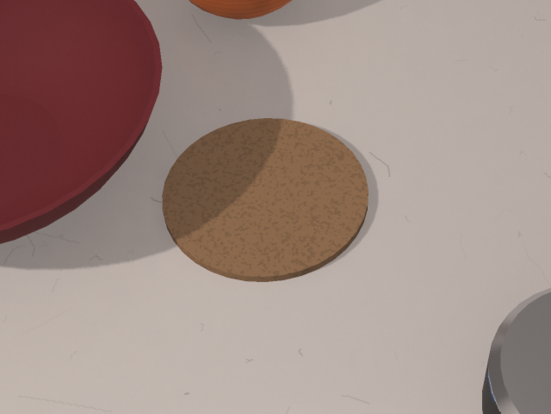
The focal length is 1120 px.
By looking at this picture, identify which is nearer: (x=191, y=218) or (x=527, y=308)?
(x=527, y=308)

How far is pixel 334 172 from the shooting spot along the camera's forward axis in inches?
20.73

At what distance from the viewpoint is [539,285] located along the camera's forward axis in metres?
0.485

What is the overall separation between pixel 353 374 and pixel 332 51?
19.5 cm

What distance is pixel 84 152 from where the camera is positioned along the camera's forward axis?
0.539 meters

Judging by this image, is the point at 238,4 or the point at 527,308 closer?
the point at 527,308

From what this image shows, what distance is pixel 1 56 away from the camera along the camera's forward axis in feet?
1.894

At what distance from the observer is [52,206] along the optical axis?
1.511 feet

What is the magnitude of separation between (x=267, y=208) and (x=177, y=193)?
4.3 cm

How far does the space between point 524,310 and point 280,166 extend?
0.147m

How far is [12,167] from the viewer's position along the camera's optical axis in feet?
1.762

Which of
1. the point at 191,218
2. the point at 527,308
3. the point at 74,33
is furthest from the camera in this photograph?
the point at 74,33

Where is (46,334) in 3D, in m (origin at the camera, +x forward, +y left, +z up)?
(0.481, 0.098, -0.054)

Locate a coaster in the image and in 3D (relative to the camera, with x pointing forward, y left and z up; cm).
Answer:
(265, 199), at (51.8, 0.5, 0.3)

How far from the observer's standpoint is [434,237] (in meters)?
0.504

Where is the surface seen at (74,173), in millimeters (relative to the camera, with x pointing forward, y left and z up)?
(531, 95, 16)

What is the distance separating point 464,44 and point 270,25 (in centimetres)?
10.3

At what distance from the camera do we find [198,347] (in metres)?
0.473
